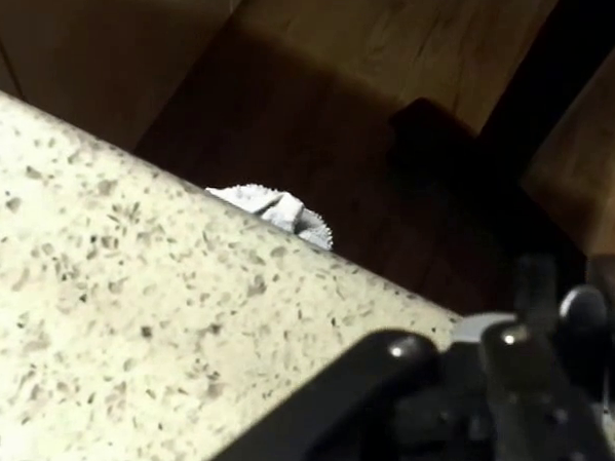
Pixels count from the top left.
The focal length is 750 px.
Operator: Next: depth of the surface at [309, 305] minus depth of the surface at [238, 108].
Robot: -98.1 cm, approximately.
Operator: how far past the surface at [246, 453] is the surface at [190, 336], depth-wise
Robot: by 13.0 cm
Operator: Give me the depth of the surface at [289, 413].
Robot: 10.8 cm or so.
